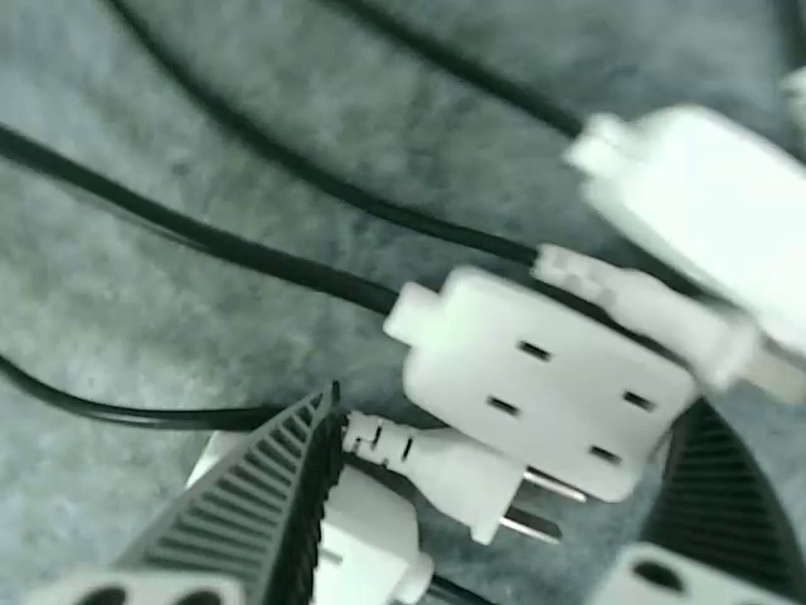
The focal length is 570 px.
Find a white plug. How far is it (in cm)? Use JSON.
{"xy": [461, 473], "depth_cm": 11.6}
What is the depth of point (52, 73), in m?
0.11
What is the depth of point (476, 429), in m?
0.11
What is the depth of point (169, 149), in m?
0.11
